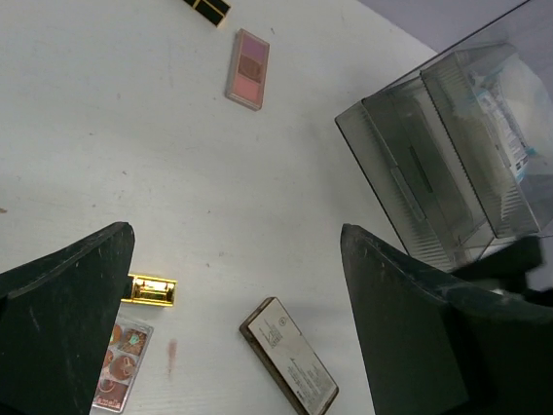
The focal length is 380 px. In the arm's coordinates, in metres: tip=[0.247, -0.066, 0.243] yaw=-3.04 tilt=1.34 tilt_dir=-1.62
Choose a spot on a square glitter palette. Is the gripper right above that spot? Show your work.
Square glitter palette: at (129, 340)
Going straight down, the gripper lands at: (98, 296)
Gap right in the image ≈ 0.031 m
Gap up in the image ≈ -0.034 m
Image right, in the arm's axes = (cos(yaw), sin(yaw)) = (cos(-3.04), sin(-3.04)) = (-0.995, -0.101)
Image up, in the arm's axes = (-sin(yaw), cos(yaw)) = (0.101, -0.995)
Move = gap right * image right + gap up * image up = 0.031 * (-0.995, -0.101) + (-0.034) * (0.101, -0.995) = (-0.034, 0.031) m
Goal = tip + move = (0.247, -0.066) + (-0.034, 0.031) = (0.213, -0.035) m
Distance to move = sqrt((-0.034)^2 + 0.031^2) = 0.046 m
Lined up (within 0.02 m)? 0.046 >= 0.02, so no
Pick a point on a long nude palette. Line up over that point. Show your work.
Long nude palette: at (250, 57)
Going straight down, the gripper lands at: (98, 296)
Gap right in the image ≈ 0.134 m
Gap up in the image ≈ 0.307 m
Image right, in the arm's axes = (cos(yaw), sin(yaw)) = (cos(-3.04), sin(-3.04)) = (-0.995, -0.101)
Image up, in the arm's axes = (-sin(yaw), cos(yaw)) = (0.101, -0.995)
Move = gap right * image right + gap up * image up = 0.134 * (-0.995, -0.101) + 0.307 * (0.101, -0.995) = (-0.102, -0.319) m
Goal = tip + move = (0.247, -0.066) + (-0.102, -0.319) = (0.145, -0.385) m
Distance to move = sqrt((-0.102)^2 + (-0.319)^2) = 0.335 m
Already lined up (within 0.02 m)? 0.335 >= 0.02, so no
